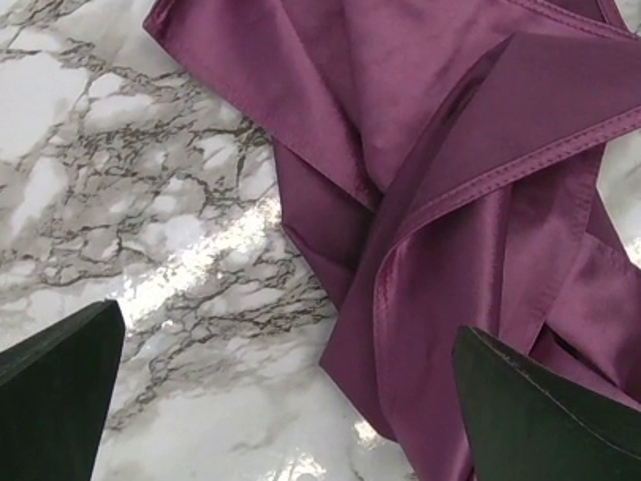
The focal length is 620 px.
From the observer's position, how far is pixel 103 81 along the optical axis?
0.30m

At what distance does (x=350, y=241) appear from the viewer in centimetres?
29.6

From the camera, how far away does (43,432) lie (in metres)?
0.11

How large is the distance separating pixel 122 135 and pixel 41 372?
0.683 feet

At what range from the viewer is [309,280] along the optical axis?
0.30 meters

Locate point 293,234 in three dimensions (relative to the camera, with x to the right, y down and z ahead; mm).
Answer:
(-13, -2, 297)

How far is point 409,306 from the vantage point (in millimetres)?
258

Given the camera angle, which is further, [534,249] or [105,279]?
[105,279]

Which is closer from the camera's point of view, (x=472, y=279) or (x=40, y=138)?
(x=472, y=279)

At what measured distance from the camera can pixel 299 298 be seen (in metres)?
0.30

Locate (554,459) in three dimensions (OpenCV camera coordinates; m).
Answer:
(0.033, 0.031, 0.087)

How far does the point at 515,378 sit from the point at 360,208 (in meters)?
0.19

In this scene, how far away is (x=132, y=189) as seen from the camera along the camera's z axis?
0.978ft

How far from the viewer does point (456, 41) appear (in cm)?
27.0

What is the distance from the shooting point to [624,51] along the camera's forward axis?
24.0 cm

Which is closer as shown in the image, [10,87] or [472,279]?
[472,279]

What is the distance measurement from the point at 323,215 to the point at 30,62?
0.16 meters

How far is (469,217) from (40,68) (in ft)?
0.70

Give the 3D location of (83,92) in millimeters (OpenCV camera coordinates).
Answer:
(-114, -71, 297)

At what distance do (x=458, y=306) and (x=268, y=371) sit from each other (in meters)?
0.10

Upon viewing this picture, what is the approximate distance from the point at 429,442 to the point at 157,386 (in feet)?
0.44
